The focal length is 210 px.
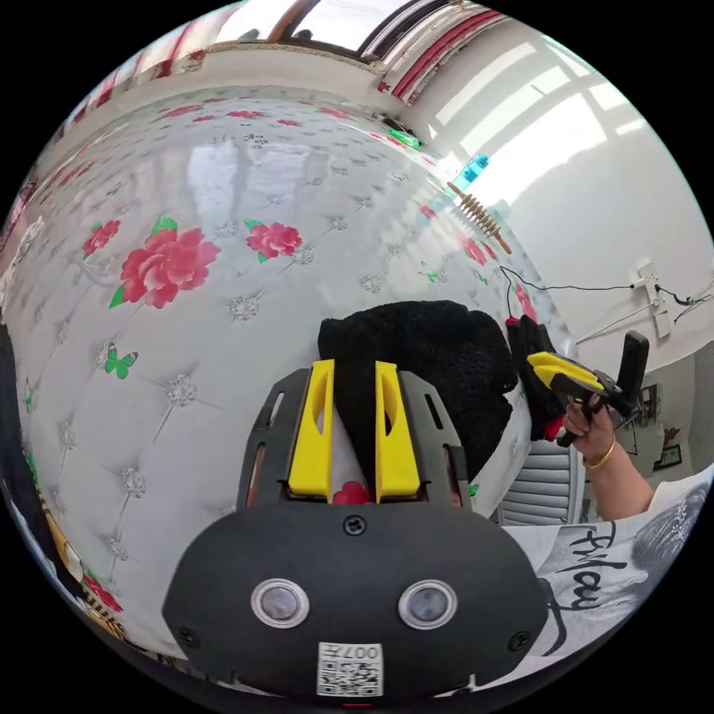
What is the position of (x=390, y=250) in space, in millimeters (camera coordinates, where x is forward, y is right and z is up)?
(348, 56, 207)

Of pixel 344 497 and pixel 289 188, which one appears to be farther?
pixel 289 188

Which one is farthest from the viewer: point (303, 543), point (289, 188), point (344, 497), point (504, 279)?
point (504, 279)

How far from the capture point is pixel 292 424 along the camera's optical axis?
0.080 metres

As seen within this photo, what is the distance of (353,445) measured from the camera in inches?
8.65

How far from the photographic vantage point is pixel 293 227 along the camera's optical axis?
27.2 cm

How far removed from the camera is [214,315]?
0.643 feet

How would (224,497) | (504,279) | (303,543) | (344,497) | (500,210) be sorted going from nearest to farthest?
(303,543) → (224,497) → (344,497) → (504,279) → (500,210)

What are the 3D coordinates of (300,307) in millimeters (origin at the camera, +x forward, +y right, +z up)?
(245, -72, 69)

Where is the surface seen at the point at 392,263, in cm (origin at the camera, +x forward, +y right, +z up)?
(33.9, 5.8, 17.4)

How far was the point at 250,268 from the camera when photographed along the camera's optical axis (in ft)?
0.746

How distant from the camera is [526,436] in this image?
1.339ft

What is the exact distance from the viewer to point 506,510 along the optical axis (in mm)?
1008

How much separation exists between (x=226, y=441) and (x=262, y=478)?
6.00 inches

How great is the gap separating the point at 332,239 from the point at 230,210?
0.172 meters

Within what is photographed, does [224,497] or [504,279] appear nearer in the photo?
[224,497]

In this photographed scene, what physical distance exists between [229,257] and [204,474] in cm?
25.3

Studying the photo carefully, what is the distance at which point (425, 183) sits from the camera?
0.574 m

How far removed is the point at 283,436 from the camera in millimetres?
75

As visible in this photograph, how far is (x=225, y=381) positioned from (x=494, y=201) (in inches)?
49.82

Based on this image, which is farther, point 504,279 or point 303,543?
point 504,279

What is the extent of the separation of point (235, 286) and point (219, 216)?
0.141 metres

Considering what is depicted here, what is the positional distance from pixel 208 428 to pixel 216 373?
2.20 inches
